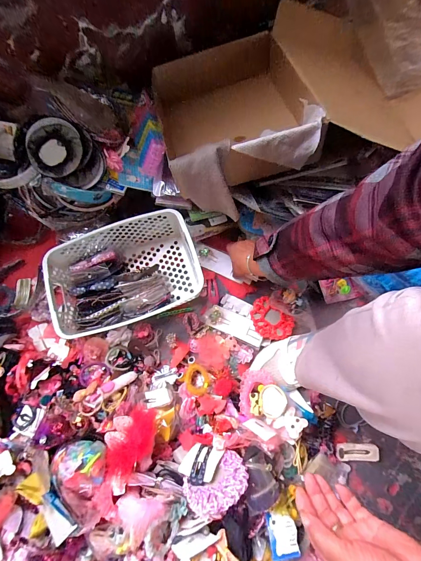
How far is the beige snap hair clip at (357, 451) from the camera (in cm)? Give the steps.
Edge pixels: (336, 452), (379, 453)
Actual size ≈ 8.1 cm
Size in the image = √((379 − 336)² + (453 − 452)²) = 43 px
Focal length ≈ 280 px
Depth = focal length × actual size / size in the image = 280 × 8.1 / 43 = 52.7 cm
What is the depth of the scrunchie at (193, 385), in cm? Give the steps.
Edge pixels: (203, 367), (189, 393)
Actual size ≈ 5.8 cm
Size in the image = √((203 − 189)² + (393 − 367)²) = 30 px
Depth = focal length × actual size / size in the image = 280 × 5.8 / 30 = 54.1 cm
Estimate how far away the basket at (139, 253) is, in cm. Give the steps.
Edge pixels: (47, 299), (196, 249)
Actual size ≈ 32.6 cm
Size in the image = √((196 − 47)² + (299 − 249)²) = 157 px
Depth = focal length × actual size / size in the image = 280 × 32.6 / 157 = 58.1 cm
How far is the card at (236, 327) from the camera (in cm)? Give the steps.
Edge pixels: (205, 312), (262, 338)
Actual size ≈ 13.2 cm
Size in the image = √((262 − 205)² + (338 − 312)²) = 63 px
Depth = focal length × actual size / size in the image = 280 × 13.2 / 63 = 58.7 cm
